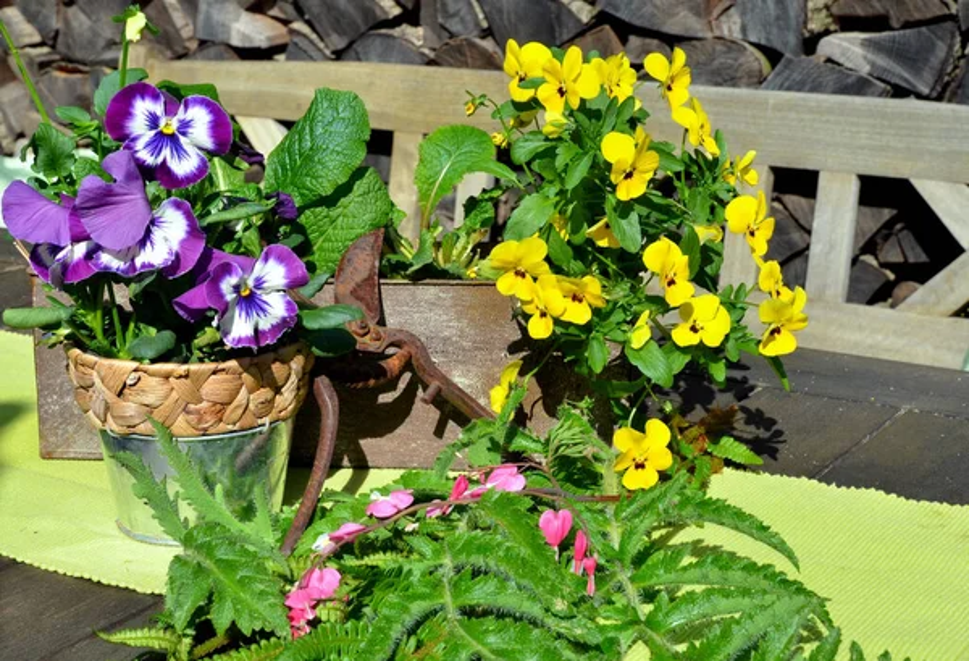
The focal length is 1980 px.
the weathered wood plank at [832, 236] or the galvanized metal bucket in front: galvanized metal bucket
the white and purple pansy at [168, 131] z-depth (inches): 41.8
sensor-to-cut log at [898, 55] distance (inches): 75.0
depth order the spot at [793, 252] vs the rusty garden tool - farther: spot at [793, 252]
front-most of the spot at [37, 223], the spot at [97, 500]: spot at [37, 223]
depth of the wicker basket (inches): 43.3
